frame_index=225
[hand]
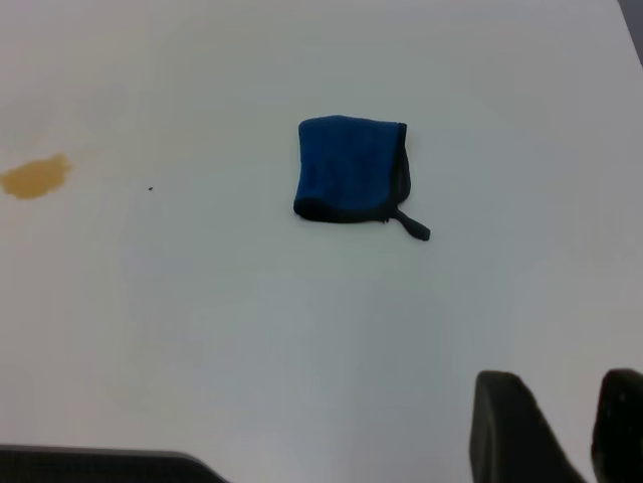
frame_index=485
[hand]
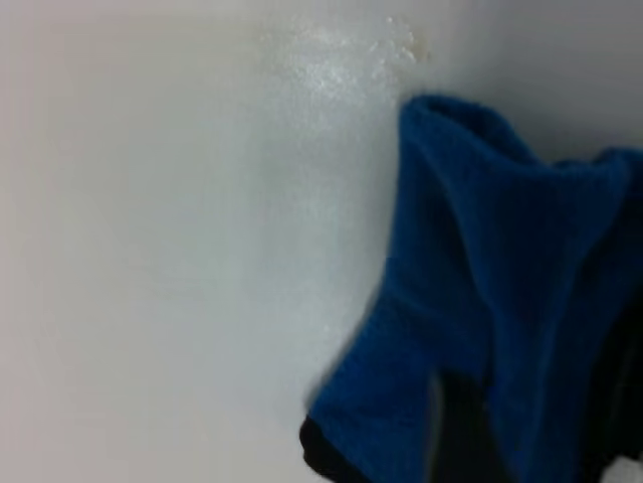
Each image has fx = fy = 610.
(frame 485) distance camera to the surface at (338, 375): 7 in
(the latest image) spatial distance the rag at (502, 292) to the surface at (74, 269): 5 in
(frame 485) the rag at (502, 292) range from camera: 6 in
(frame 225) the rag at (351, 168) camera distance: 23 in
